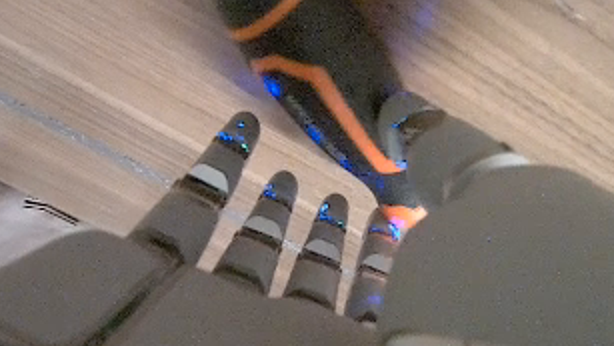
### The surface at (x=595, y=155) and the surface at (x=313, y=163): which of them is farther from the lens?
The surface at (x=313, y=163)

### What's the distance from my viewpoint to the surface at (x=119, y=101), in cm?
About 27.2 centimetres

### At what distance from the camera does the surface at (x=519, y=61) appear, in cm?
About 15.1 centimetres

### Relative to the surface at (x=139, y=79), how far back does the surface at (x=107, y=199) sit, in cm?
About 18.7 centimetres

